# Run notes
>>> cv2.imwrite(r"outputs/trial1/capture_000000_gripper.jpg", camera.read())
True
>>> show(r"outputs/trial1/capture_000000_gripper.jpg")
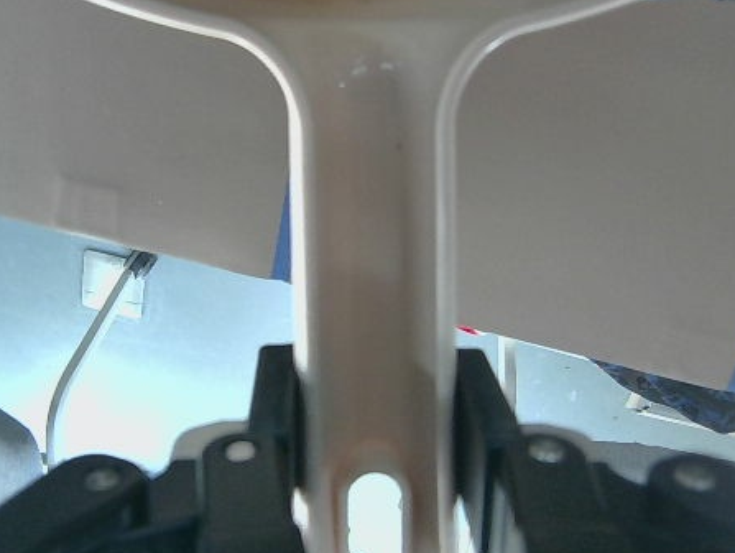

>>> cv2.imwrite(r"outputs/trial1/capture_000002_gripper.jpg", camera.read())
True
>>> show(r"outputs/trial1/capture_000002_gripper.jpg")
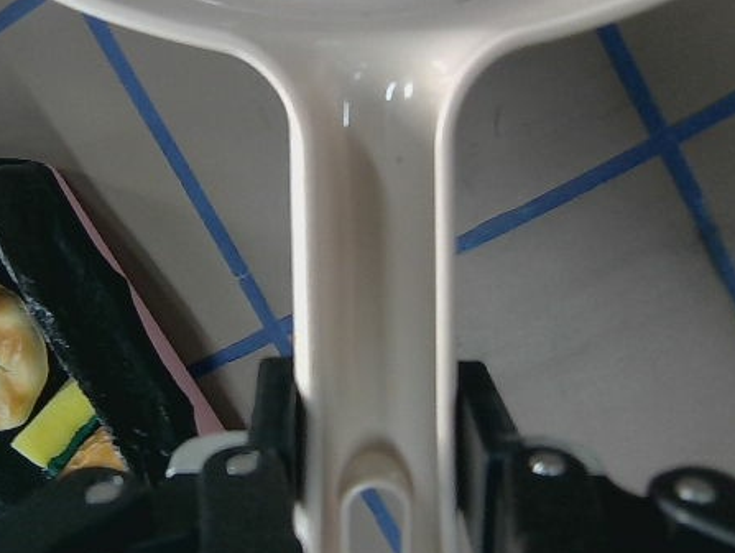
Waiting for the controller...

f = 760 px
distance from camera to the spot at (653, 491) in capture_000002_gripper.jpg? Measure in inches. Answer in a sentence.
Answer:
The z-distance from the camera to the spot at (653, 491) in capture_000002_gripper.jpg is 4.5 inches.
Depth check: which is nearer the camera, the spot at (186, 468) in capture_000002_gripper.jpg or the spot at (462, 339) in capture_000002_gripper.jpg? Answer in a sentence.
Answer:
Between the spot at (462, 339) in capture_000002_gripper.jpg and the spot at (186, 468) in capture_000002_gripper.jpg, the nearer to the camera turns out to be the spot at (186, 468) in capture_000002_gripper.jpg.
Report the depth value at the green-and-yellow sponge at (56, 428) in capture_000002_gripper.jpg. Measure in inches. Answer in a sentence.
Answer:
The green-and-yellow sponge at (56, 428) in capture_000002_gripper.jpg appears at a camera distance of 17.0 inches.
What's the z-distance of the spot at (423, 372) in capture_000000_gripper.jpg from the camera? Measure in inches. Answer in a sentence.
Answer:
From where the picture was taken, the spot at (423, 372) in capture_000000_gripper.jpg is about 5.5 inches away.
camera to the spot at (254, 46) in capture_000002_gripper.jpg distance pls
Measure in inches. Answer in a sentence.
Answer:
The camera is separated from the spot at (254, 46) in capture_000002_gripper.jpg by 5.9 inches.
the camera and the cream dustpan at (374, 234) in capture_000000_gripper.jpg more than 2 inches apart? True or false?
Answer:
true
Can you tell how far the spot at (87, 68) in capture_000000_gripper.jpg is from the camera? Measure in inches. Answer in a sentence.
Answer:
Relative to the camera, the spot at (87, 68) in capture_000000_gripper.jpg sits at a depth of 16.3 inches.
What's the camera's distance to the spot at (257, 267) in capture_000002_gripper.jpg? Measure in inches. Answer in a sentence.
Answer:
Along the camera's viewing axis, the spot at (257, 267) in capture_000002_gripper.jpg is 17.1 inches out.
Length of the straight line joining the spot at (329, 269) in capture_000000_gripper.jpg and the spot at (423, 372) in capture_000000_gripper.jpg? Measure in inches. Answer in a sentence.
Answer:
Measured point to point, the spot at (329, 269) in capture_000000_gripper.jpg and the spot at (423, 372) in capture_000000_gripper.jpg are 1.0 inches apart.
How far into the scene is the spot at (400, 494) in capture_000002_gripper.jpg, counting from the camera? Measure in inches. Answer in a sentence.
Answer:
Relative to the camera, the spot at (400, 494) in capture_000002_gripper.jpg sits at a depth of 5.9 inches.
